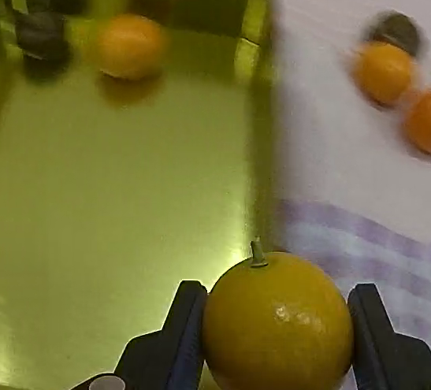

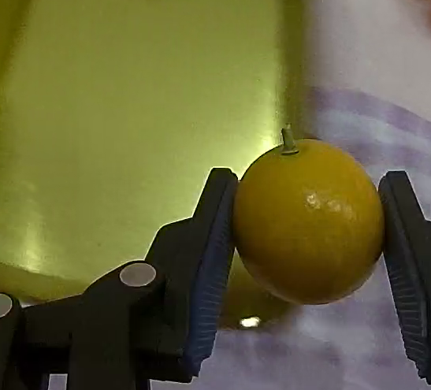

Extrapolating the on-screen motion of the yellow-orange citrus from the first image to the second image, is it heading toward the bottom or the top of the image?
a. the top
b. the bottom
a
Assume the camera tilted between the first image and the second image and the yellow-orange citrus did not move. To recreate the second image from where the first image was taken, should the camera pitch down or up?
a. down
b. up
a
